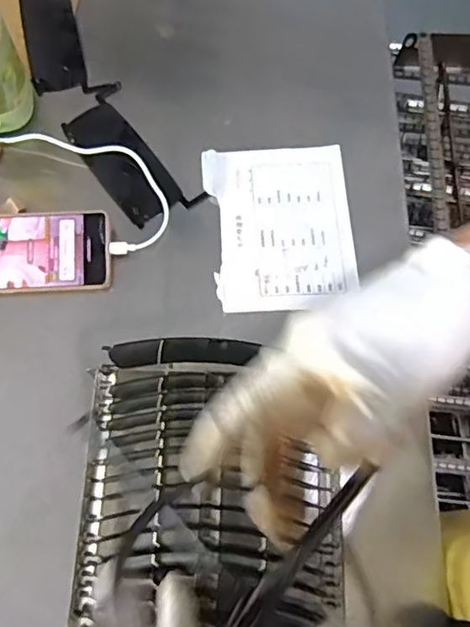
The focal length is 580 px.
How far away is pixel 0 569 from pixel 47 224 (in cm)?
29.8

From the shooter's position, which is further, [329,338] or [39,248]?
[39,248]

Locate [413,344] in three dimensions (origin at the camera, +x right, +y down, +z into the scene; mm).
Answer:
(73, 12, 239)

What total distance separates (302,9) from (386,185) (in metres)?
0.263

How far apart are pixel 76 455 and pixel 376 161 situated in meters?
0.411

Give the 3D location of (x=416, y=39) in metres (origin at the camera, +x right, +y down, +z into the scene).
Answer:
(0.214, -0.324, 0.671)

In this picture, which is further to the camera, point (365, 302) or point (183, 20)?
point (183, 20)

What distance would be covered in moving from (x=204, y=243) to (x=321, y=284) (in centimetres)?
53.6

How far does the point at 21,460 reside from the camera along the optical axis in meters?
0.504

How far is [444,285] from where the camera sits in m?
0.251

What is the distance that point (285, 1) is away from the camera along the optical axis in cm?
67.5

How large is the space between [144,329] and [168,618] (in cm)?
85.8

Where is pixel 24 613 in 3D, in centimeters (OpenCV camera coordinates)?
(-16.6, 23.4, 46.1)

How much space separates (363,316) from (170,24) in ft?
1.764

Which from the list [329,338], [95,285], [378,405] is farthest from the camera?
[95,285]

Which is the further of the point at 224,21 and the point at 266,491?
the point at 224,21

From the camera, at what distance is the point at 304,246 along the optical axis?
1.817ft

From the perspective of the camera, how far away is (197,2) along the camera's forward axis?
0.664 metres

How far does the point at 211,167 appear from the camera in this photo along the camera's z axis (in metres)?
0.576

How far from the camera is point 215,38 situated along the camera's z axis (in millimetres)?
656

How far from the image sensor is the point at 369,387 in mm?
221

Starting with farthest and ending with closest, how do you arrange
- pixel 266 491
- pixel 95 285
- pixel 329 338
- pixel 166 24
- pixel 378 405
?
pixel 166 24 > pixel 95 285 > pixel 266 491 > pixel 329 338 > pixel 378 405

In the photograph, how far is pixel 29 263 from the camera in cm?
53.4
